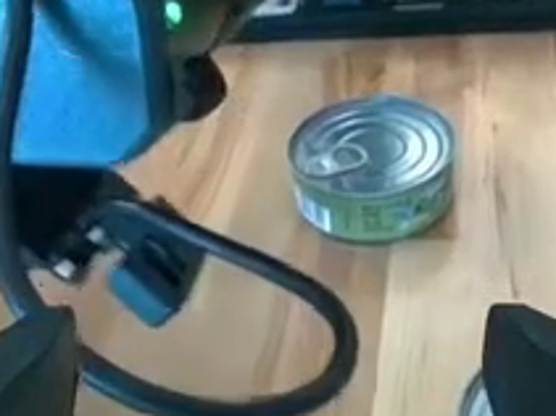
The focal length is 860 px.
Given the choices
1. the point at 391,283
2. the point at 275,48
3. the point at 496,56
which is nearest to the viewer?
the point at 391,283

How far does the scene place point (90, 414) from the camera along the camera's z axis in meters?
0.37

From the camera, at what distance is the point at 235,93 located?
562mm

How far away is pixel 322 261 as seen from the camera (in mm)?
430

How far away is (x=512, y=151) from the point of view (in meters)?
0.48

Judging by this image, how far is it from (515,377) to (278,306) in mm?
314

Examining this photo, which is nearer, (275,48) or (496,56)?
(496,56)

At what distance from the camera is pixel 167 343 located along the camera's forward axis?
1.320 ft

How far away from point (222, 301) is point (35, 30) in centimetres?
23.1

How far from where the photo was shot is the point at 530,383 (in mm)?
96

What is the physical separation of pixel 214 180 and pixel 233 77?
0.11m

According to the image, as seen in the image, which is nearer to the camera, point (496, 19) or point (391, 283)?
point (391, 283)

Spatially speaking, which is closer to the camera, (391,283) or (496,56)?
(391,283)

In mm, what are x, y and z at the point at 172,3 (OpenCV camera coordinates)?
(-26, -50, 209)

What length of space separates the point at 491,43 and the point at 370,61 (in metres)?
0.08

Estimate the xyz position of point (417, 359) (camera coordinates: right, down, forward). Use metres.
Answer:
(0.060, 0.065, 0.376)

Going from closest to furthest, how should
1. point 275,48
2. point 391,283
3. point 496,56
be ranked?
1. point 391,283
2. point 496,56
3. point 275,48

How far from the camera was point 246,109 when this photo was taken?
1.793 feet

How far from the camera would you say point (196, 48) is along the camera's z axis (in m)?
0.23

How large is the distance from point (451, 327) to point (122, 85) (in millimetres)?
230

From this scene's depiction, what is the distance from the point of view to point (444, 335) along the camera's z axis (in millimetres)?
385

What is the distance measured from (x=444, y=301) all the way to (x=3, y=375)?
0.34 metres

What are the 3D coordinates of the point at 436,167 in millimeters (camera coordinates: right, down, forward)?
(76, -20, 425)
